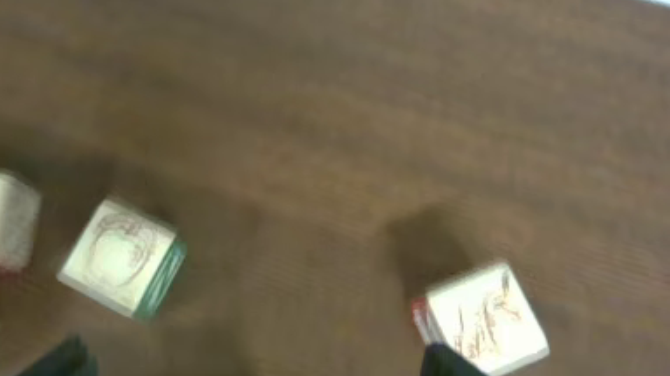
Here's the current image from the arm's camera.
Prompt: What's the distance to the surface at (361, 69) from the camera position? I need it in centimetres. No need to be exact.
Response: 26 centimetres

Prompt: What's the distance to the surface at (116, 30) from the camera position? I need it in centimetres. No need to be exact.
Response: 25 centimetres

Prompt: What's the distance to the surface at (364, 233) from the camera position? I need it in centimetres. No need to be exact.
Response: 23 centimetres

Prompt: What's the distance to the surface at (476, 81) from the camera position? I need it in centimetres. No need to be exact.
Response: 26 centimetres

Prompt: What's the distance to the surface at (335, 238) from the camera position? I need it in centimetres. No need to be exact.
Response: 23 centimetres

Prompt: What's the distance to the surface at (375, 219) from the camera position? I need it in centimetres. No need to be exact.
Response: 24 centimetres

